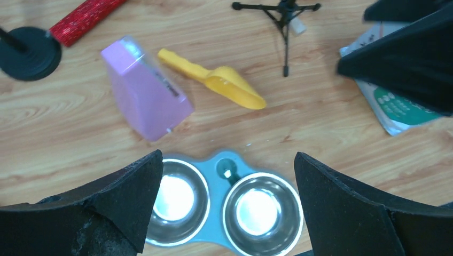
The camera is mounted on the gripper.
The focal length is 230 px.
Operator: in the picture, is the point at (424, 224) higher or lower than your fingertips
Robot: The point at (424, 224) is lower in the picture.
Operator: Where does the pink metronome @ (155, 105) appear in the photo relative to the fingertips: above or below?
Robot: The pink metronome @ (155, 105) appears above the fingertips in the photo.
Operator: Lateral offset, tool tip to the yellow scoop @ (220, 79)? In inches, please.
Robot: Probably 0.7 in to the left.
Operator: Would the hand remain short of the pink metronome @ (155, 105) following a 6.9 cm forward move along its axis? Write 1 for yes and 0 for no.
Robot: 1
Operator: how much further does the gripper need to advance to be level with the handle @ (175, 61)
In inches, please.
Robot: Looks like 11.6 in.
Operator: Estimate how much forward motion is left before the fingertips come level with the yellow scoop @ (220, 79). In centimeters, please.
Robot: Roughly 25.2 cm.
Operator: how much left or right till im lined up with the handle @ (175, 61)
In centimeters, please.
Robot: For the handle @ (175, 61): 10.4 cm to the left.
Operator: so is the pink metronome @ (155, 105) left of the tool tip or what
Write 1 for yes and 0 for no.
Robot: 1
